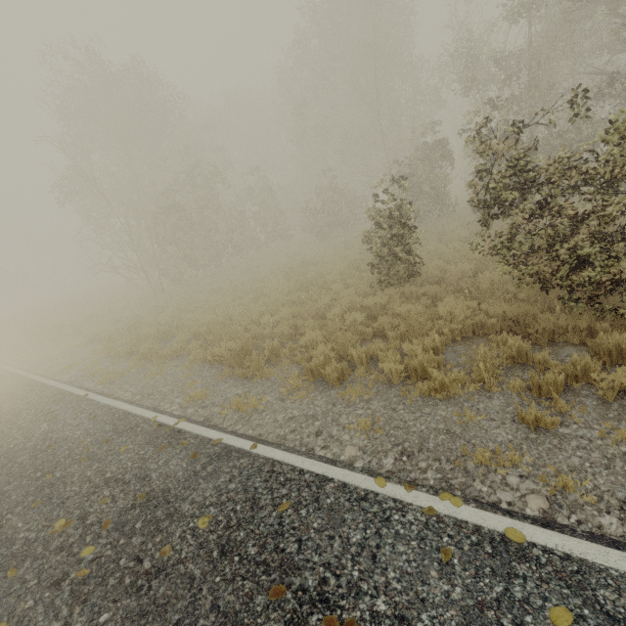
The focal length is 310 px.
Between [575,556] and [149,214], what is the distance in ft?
63.1

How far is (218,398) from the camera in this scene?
20.6 feet

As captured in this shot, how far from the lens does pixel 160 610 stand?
272 cm

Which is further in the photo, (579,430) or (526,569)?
(579,430)

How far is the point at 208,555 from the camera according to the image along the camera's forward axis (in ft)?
10.2

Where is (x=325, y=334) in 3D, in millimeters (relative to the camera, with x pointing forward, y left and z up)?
(7027, -275, -472)

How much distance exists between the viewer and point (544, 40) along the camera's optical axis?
11.1 m

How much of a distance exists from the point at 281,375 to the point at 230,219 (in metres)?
16.5

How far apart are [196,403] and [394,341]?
4197 millimetres

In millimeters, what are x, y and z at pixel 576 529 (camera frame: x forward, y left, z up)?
(2664, -2244, -1844)

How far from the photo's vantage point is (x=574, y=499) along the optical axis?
9.62 feet

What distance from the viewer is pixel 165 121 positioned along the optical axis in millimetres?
20922

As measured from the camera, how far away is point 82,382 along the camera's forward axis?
8922mm

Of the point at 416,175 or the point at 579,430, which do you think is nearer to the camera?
the point at 579,430

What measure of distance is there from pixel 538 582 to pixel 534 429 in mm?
1841

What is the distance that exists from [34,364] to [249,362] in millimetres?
10562

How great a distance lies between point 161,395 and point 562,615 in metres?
7.03

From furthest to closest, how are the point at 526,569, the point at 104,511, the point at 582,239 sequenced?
the point at 582,239 > the point at 104,511 > the point at 526,569

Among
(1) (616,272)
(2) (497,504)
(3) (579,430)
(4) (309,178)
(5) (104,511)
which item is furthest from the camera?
(4) (309,178)

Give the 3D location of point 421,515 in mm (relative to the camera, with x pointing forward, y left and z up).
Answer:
(2992, -1033, -1940)

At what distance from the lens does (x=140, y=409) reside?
6.37 meters

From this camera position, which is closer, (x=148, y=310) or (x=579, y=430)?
(x=579, y=430)

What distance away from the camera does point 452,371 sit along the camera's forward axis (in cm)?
520
